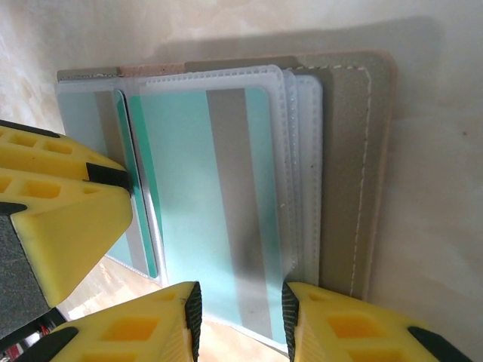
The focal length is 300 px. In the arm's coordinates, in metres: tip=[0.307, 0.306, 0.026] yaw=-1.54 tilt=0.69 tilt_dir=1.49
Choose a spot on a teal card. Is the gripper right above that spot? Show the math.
Teal card: pixel (189, 188)
Going straight down, the gripper lands at: (258, 283)
Error right in the picture ≈ -0.028 m
Error up in the picture ≈ 0.028 m
Picture right, in the arm's axes = (cos(yaw), sin(yaw)) = (cos(-1.54), sin(-1.54)) = (0.031, -1.000)
Picture up, in the arm's axes = (-sin(yaw), cos(yaw)) = (1.000, 0.031)
Move = error right · picture right + error up · picture up = -0.028 · (0.031, -1.000) + 0.028 · (1.000, 0.031) = (0.027, 0.029) m
Goal = tip + move = (0.307, 0.306) + (0.027, 0.029) = (0.334, 0.335) m
Length of the move = √(0.027² + 0.029²) = 0.040 m
Lined up (within 0.02 m)? 0.040 ≥ 0.02, so no
